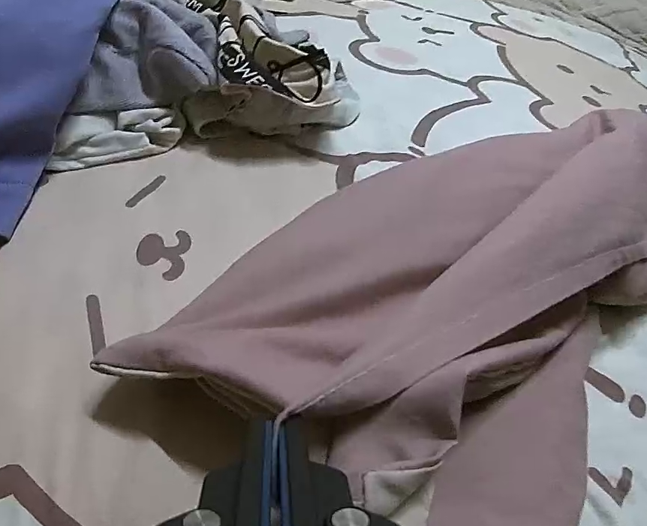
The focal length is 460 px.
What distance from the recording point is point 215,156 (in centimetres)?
29.5

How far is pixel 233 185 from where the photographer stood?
273mm

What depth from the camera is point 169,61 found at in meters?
0.281

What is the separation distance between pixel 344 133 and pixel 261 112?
0.074 m

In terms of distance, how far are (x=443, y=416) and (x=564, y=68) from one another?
564 mm

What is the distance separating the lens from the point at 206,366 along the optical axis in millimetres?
138

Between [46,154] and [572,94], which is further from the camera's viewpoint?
[572,94]

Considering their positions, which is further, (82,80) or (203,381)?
(82,80)

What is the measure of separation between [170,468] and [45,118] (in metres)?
0.228

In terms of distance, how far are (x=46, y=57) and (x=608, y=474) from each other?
0.387 meters

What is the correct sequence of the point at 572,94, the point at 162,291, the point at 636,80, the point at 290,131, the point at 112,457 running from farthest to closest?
1. the point at 636,80
2. the point at 572,94
3. the point at 290,131
4. the point at 162,291
5. the point at 112,457

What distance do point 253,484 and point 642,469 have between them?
0.195 meters

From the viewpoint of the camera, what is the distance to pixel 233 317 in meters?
0.151

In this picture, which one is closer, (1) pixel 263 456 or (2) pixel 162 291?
(1) pixel 263 456

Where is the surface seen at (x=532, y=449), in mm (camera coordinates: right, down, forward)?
(83, 69, 156)

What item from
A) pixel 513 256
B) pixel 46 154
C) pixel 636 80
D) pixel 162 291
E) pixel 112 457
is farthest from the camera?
pixel 636 80

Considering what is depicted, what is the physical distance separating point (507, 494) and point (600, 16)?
92.2 cm

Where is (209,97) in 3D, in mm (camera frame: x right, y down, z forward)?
(-73, -112, 289)

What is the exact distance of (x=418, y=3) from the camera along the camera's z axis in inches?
24.58

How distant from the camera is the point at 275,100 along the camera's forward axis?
11.02 inches

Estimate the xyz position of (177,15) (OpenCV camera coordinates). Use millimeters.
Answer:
(-104, -192, 304)

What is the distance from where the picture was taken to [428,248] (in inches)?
7.05

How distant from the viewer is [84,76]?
259 millimetres
